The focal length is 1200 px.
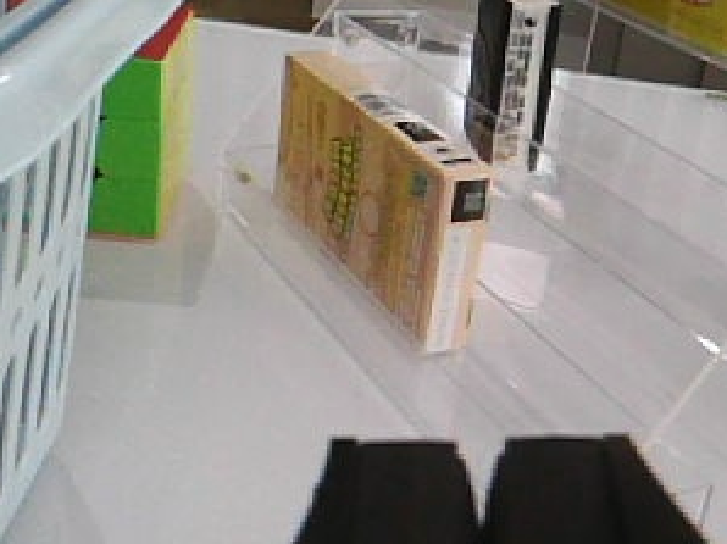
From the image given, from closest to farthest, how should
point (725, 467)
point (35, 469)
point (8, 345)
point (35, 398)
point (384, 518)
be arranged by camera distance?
point (384, 518)
point (8, 345)
point (35, 398)
point (35, 469)
point (725, 467)

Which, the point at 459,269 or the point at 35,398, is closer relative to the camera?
the point at 35,398

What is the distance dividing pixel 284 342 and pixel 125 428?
85mm

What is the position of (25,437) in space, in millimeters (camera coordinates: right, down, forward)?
(-101, 49, 376)

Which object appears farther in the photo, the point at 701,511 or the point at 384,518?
the point at 701,511

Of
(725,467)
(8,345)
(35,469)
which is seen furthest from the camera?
(725,467)

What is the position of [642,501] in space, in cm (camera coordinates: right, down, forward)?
(2.4, 1.9, 10.1)

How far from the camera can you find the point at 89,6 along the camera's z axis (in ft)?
0.897

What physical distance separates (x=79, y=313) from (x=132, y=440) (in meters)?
0.091

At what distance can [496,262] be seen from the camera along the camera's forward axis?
0.585 meters

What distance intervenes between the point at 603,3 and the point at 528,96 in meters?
0.057

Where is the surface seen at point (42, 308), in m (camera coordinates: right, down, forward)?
(-0.093, 0.010, 0.360)

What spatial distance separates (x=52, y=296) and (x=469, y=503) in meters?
0.282

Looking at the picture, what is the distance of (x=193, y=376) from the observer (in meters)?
0.481

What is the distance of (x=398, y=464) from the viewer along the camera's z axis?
4.31 inches

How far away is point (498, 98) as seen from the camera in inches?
19.34

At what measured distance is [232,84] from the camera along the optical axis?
780 mm

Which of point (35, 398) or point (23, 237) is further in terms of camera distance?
point (35, 398)

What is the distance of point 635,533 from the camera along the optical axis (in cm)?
9.6

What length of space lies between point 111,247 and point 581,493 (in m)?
0.484

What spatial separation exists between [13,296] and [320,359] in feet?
0.640

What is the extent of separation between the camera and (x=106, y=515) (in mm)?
406

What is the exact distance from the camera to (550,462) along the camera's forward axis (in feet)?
0.358
